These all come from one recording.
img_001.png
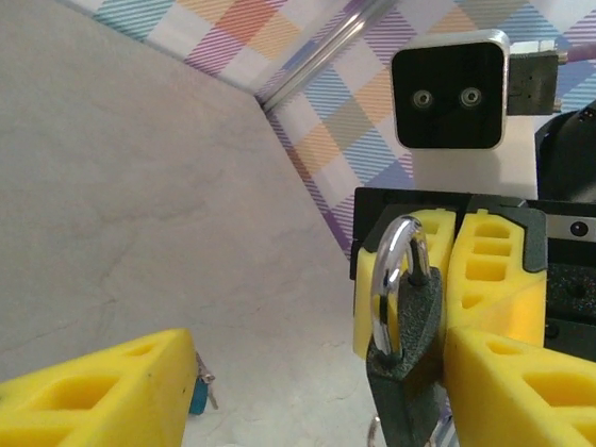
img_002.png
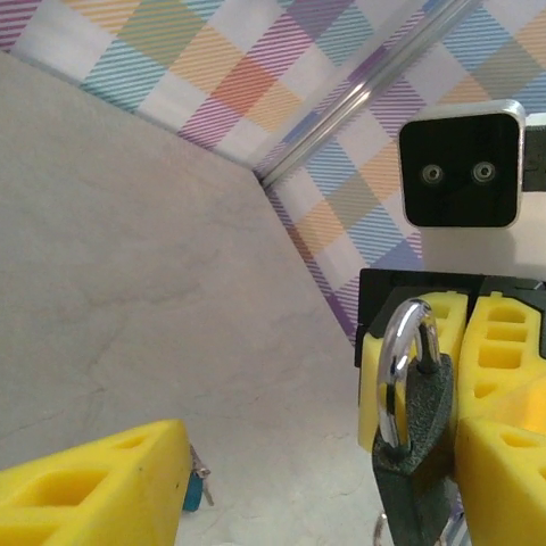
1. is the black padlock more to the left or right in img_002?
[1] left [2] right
[2] right
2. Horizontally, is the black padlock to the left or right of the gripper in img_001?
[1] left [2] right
[2] right
